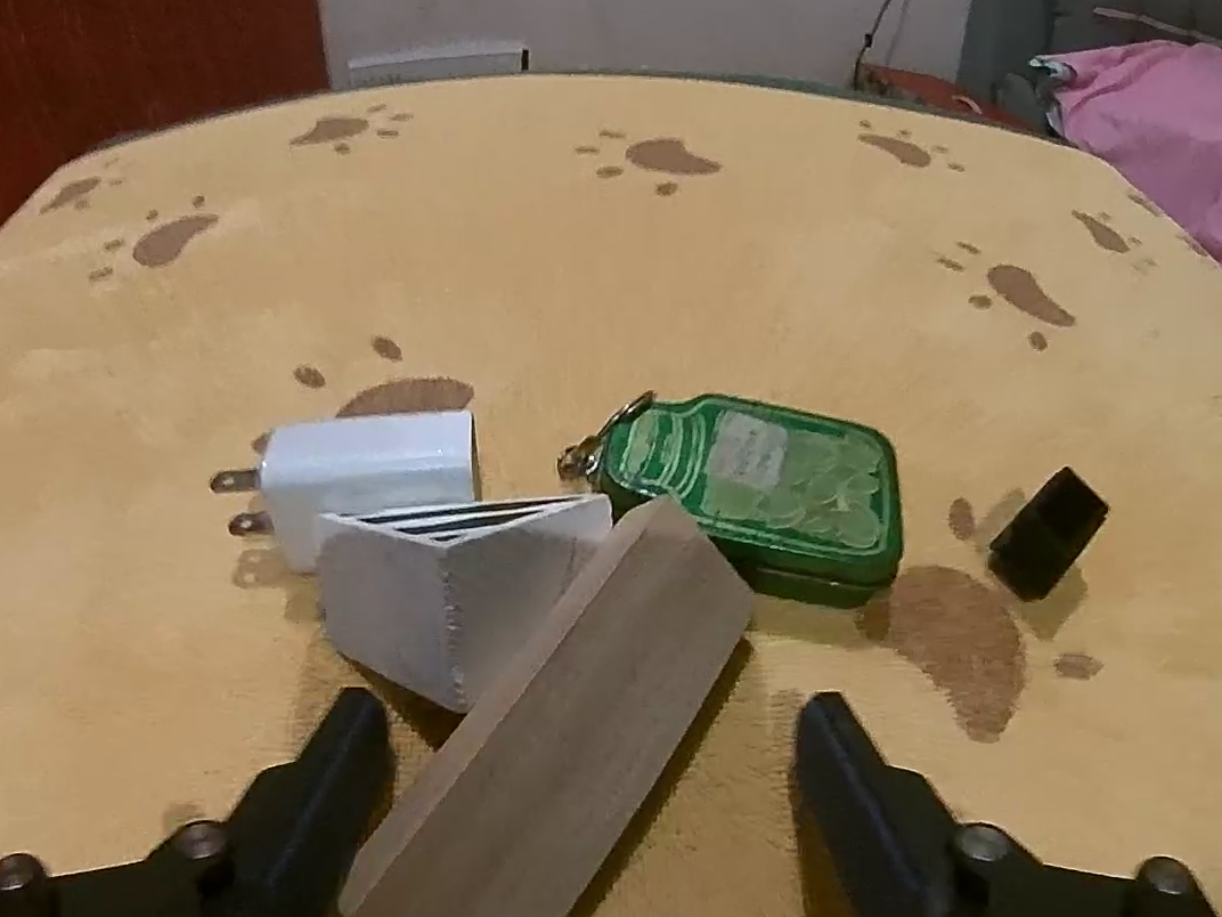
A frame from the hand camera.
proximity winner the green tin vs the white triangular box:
The white triangular box.
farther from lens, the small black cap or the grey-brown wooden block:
The small black cap.
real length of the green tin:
7.8cm.
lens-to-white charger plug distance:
12.8cm.
